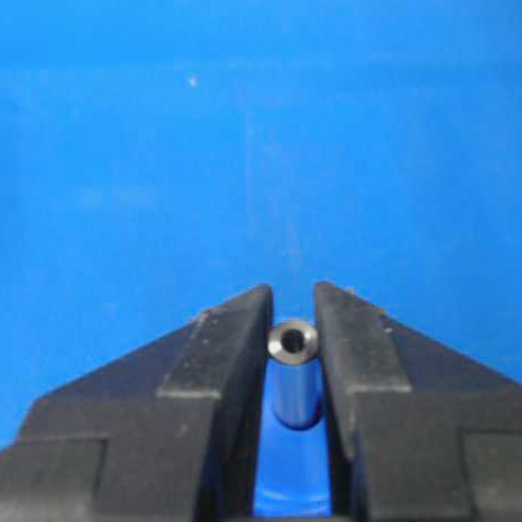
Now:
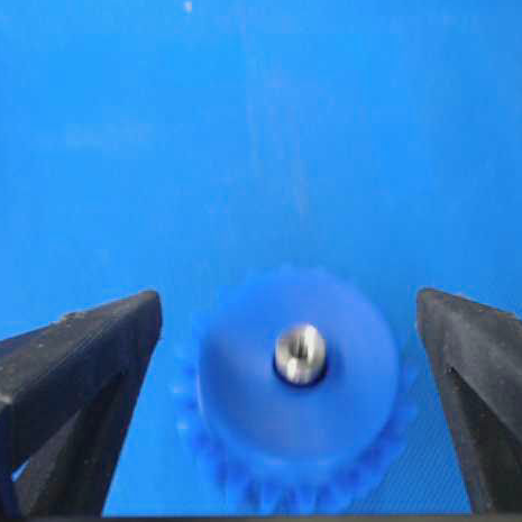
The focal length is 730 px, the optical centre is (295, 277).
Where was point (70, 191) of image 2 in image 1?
[82, 245]
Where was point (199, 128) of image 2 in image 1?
[201, 186]
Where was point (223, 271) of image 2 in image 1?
hidden
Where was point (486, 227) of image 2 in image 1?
[467, 278]
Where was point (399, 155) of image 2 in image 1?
[386, 211]
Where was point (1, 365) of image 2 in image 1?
on the gripper
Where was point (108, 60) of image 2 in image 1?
[118, 123]
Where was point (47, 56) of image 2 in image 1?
[62, 119]
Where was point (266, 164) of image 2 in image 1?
[263, 219]
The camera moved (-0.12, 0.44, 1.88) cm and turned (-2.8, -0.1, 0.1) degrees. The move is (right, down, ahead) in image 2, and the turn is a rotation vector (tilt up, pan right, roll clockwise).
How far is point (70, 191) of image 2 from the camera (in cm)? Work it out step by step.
Same point in image 1: (82, 245)
Lens distortion: small
Without the rotation = (82, 245) rotated by (2.8, 0.1, -0.1) degrees = (83, 210)
Shift in y = 210 - 191 = 19 px
Pixels from centre = 210 - 277 = -67 px
Depth = (focal length × move down - pixels from centre × move ahead) / shift = (730 × 0.44 - (-67) × 1.88) / 19 = (321.2 - (-125.96)) / 19 = 447.16 / 19 = 23.5 cm
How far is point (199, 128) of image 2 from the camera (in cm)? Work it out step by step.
Same point in image 1: (201, 186)
Lens distortion: small
Without the rotation = (201, 186) rotated by (2.8, 0.1, -0.1) degrees = (201, 150)
Shift in y = 150 - 128 = 22 px
Pixels from centre = 150 - 277 = -127 px
Depth = (focal length × move down - pixels from centre × move ahead) / shift = (730 × 0.44 - (-127) × 1.88) / 22 = (321.2 - (-238.76)) / 22 = 559.96 / 22 = 25.5 cm
